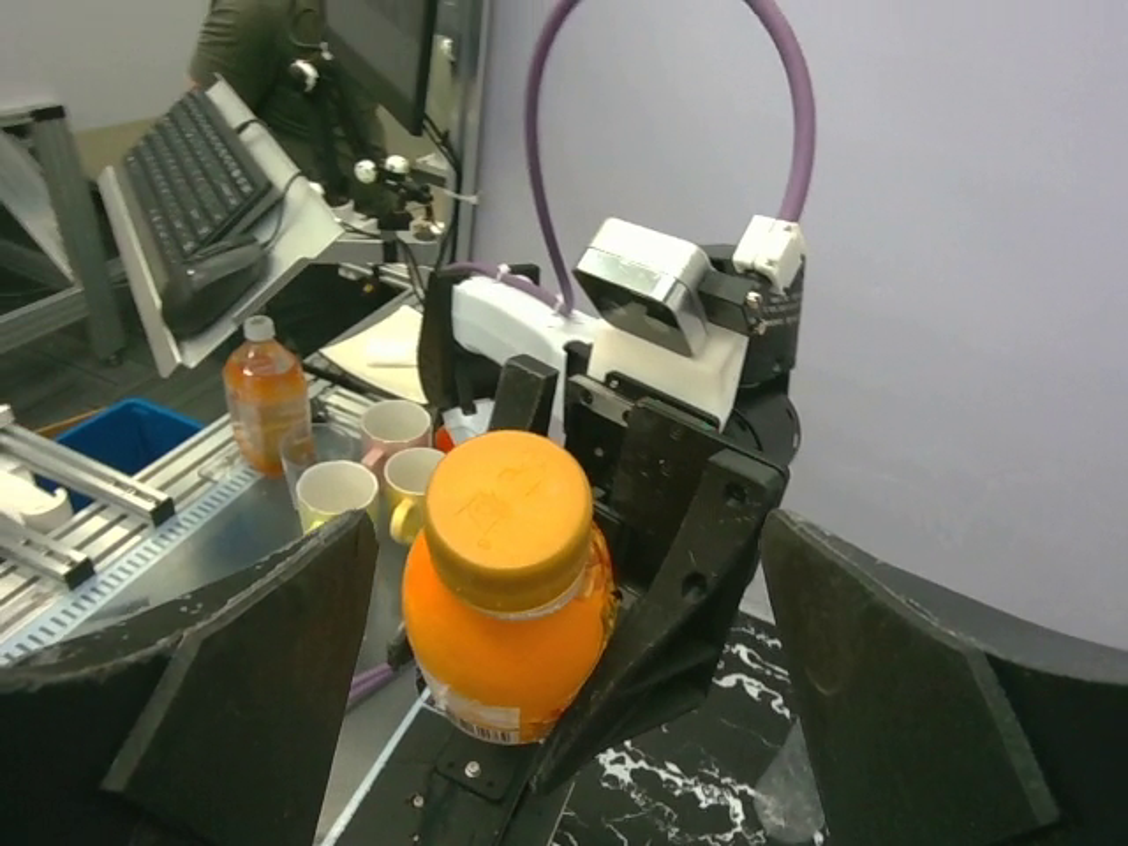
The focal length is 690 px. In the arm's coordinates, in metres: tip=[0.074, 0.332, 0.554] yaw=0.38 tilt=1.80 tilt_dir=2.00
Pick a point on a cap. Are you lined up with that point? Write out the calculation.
Cap: pixel (506, 529)
Where the gripper would land if it went straight down: (552, 557)
Gap right in the image ~ -0.012 m
Gap up in the image ~ 0.004 m
Image right, in the arm's axes = (cos(yaw), sin(yaw)) = (cos(0.38), sin(0.38)) = (0.929, 0.371)
Image up, in the arm's axes = (-sin(yaw), cos(yaw)) = (-0.371, 0.929)
Move = gap right * image right + gap up * image up = -0.012 * (0.929, 0.371) + 0.004 * (-0.371, 0.929) = (-0.013, -0.001) m
Goal = tip + move = (0.074, 0.332) + (-0.013, -0.001) = (0.061, 0.331) m
Distance to move = sqrt((-0.013)**2 + (-0.001)**2) = 0.013 m
Lined up (within 0.02 m)? 0.013 < 0.02, so yes
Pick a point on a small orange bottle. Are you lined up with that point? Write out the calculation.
Small orange bottle: pixel (506, 577)
Where the gripper would land if it went straight down: (552, 557)
Gap right in the image ~ -0.010 m
Gap up in the image ~ -0.006 m
Image right, in the arm's axes = (cos(yaw), sin(yaw)) = (cos(0.38), sin(0.38)) = (0.929, 0.371)
Image up, in the arm's axes = (-sin(yaw), cos(yaw)) = (-0.371, 0.929)
Move = gap right * image right + gap up * image up = -0.010 * (0.929, 0.371) + (-0.006) * (-0.371, 0.929) = (-0.007, -0.009) m
Goal = tip + move = (0.074, 0.332) + (-0.007, -0.009) = (0.067, 0.323) m
Distance to move = sqrt((-0.007)**2 + (-0.009)**2) = 0.011 m
Lined up (within 0.02 m)? 0.011 < 0.02, so yes
